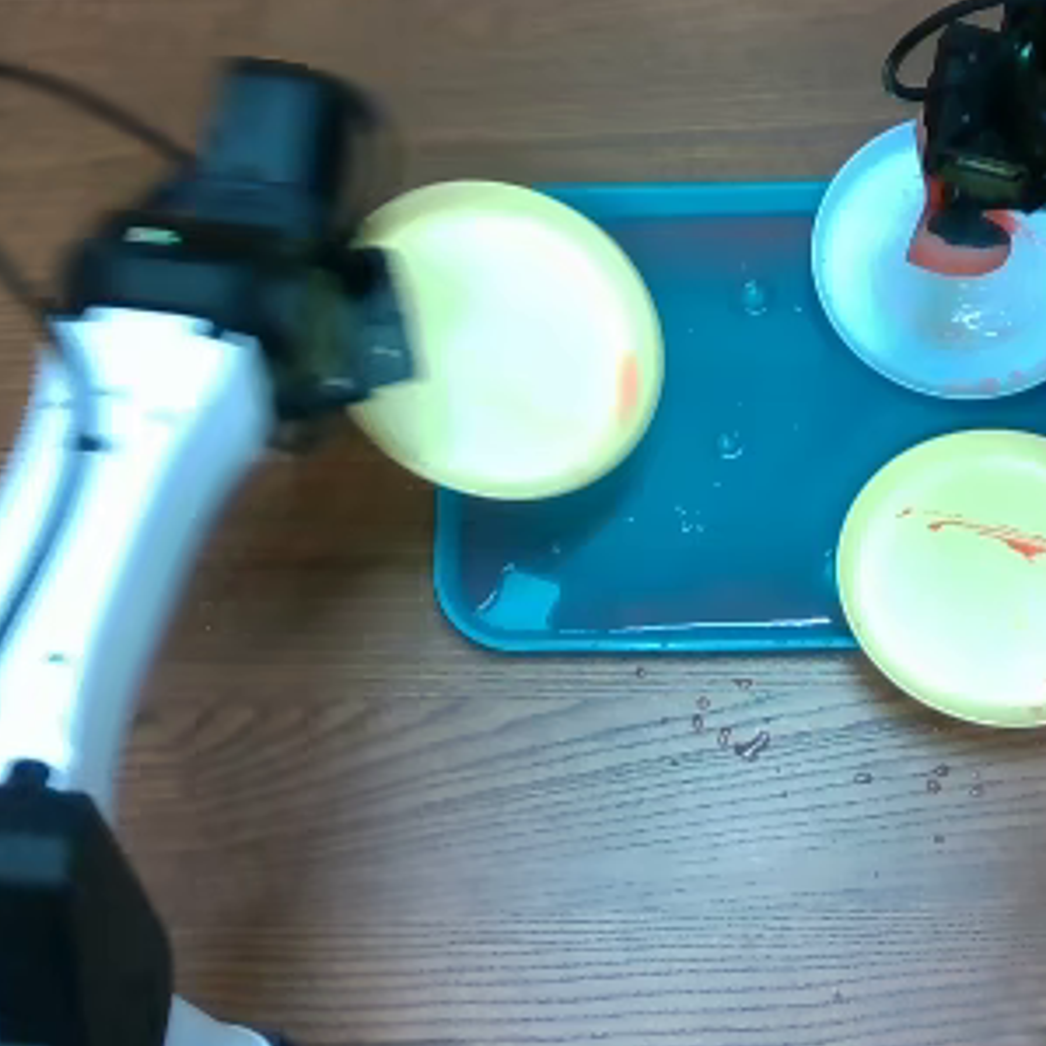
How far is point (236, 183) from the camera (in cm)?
61.5
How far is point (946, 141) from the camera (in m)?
0.723
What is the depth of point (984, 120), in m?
0.731
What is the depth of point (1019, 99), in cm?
70.7
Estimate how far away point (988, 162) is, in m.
0.728
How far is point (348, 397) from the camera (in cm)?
73.7
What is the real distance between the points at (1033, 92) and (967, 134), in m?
0.040
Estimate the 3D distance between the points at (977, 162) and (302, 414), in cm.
33.2
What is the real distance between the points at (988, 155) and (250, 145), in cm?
32.8
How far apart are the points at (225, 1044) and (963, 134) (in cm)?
50.1
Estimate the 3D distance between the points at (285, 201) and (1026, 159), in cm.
33.6
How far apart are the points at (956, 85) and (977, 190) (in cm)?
5.1
